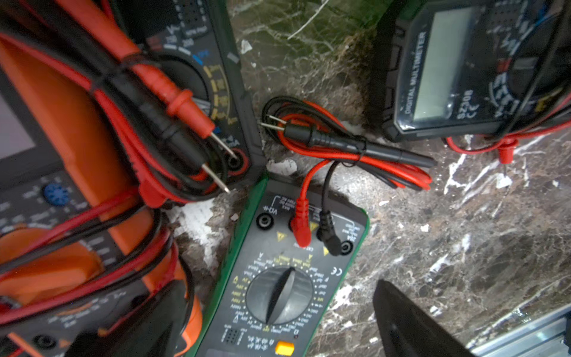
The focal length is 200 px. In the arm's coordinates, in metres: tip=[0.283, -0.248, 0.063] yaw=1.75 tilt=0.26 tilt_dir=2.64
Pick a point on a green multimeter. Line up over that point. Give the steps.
Green multimeter: pixel (278, 278)
Where the gripper would land: (271, 255)
Gap right in the picture ≈ 0.004 m
Gap up in the picture ≈ -0.016 m
Picture right, in the arm's axes = (cos(yaw), sin(yaw)) = (cos(1.75), sin(1.75)) = (-0.178, 0.984)
Picture up, in the arm's axes = (-sin(yaw), cos(yaw)) = (-0.984, -0.178)
Move = gap right × picture right + gap up × picture up = 0.004 × (-0.178, 0.984) + (-0.016) × (-0.984, -0.178) = (0.015, 0.007) m
Target = tip + move = (0.283, -0.248) + (0.015, 0.007) = (0.298, -0.241) m
Length of the move = √(0.015² + 0.007²) = 0.017 m
Lined up before the move (within 0.02 m)? 0.017 < 0.02, so yes
